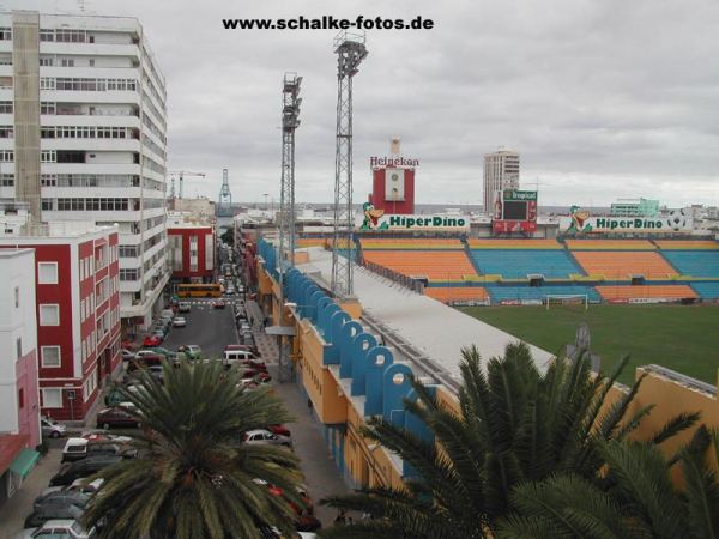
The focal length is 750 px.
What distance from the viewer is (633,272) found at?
248 feet

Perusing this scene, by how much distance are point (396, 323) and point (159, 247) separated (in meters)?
38.4

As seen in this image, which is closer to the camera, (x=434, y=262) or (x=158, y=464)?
(x=158, y=464)

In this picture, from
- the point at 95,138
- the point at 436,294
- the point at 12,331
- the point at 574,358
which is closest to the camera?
the point at 574,358

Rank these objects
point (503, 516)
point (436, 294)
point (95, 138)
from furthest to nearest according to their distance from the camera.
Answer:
point (436, 294) → point (95, 138) → point (503, 516)

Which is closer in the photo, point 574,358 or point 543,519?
point 543,519

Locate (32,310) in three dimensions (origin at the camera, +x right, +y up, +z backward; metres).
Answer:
(-11.52, -1.46, -26.47)

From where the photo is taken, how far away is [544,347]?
42.9 metres

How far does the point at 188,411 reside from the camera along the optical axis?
14242 millimetres

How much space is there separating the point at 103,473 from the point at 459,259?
63687 mm

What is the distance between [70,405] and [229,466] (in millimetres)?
19900

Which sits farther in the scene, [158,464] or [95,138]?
[95,138]

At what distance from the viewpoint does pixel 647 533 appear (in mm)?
6910

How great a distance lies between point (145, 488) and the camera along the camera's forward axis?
44.6 ft

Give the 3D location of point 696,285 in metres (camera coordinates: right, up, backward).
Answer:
(33.06, -1.59, -73.56)

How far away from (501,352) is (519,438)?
38.3 feet

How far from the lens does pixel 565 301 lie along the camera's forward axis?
224 feet

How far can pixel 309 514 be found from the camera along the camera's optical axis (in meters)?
20.7

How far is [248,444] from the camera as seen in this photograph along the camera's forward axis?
14.9m

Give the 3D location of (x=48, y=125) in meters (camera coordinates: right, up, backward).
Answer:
(-18.79, 8.72, -45.34)

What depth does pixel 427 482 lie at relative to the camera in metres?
10.4

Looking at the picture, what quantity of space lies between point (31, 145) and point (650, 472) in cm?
4528

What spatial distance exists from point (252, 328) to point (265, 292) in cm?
476
